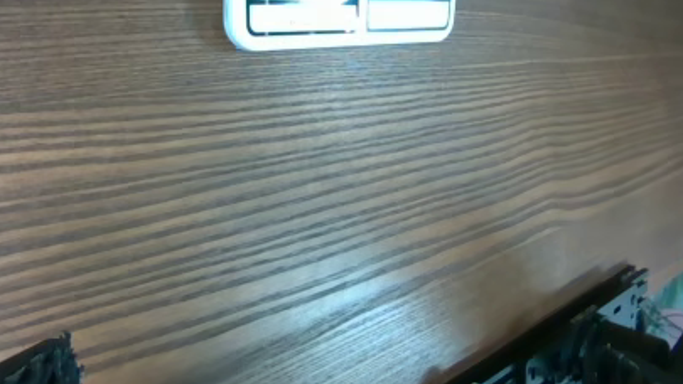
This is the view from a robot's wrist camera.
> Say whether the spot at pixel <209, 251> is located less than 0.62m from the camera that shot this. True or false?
True
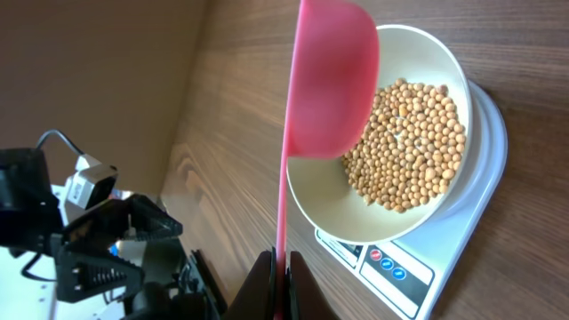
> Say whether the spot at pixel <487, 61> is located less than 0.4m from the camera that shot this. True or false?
True
